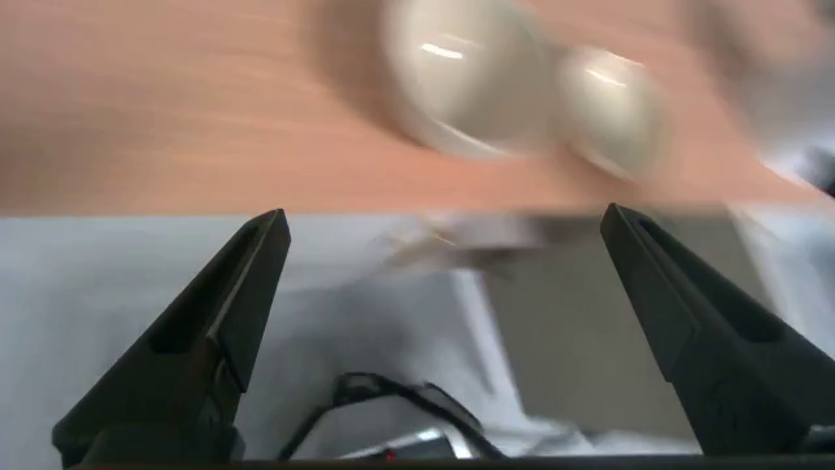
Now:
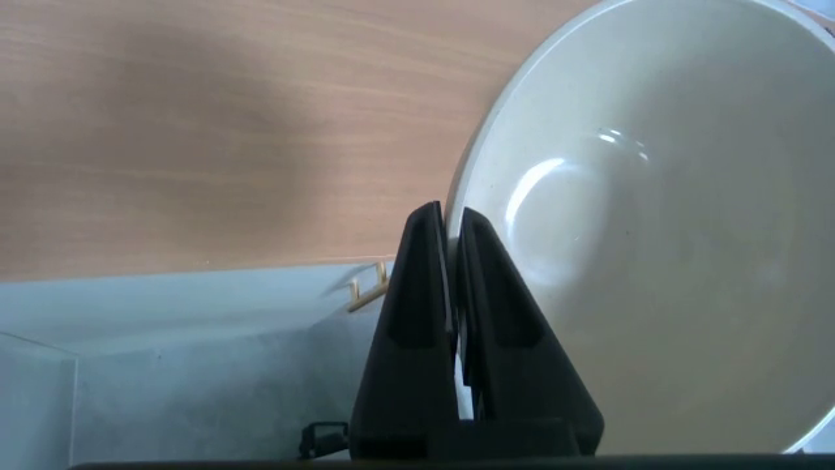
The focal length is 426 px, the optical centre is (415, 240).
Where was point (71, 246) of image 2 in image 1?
[180, 187]
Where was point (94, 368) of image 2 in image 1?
[140, 323]
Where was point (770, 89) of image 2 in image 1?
out of view
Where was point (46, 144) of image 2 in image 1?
[153, 93]
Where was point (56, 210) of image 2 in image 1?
[166, 155]
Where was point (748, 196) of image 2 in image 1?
out of view
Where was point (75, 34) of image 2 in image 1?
out of view
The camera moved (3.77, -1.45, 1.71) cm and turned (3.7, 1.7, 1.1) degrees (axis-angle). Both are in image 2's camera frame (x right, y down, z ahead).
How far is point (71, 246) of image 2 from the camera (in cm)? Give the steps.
In image 1: (180, 187)
Lens distortion: small
Without the rotation = (180, 187) rotated by (-3.7, -1.7, -1.1) degrees = (164, 219)
Parallax in x = 164 − 71 = 93 px
Pixels from centre = 164 − 415 = -251 px
Depth = (focal length × move right − pixels from centre × move ahead) ÷ parallax = (426 × 3.77 − (-251) × 1.71) ÷ 93 = (1606.02 − (-429.21)) ÷ 93 = 2035.23 ÷ 93 = 21.9 cm
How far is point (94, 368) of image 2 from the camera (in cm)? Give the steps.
In image 1: (140, 323)
Lens distortion: small
Without the rotation = (140, 323) rotated by (-3.7, -1.7, -1.1) degrees = (119, 360)
Parallax in x = 119 − 94 = 25 px
Pixels from centre = 119 − 415 = -296 px
Depth = (focal length × move right − pixels from centre × move ahead) ÷ parallax = (426 × 3.77 − (-296) × 1.71) ÷ 25 = (1606.02 − (-506.16)) ÷ 25 = 2112.18 ÷ 25 = 84.5 cm
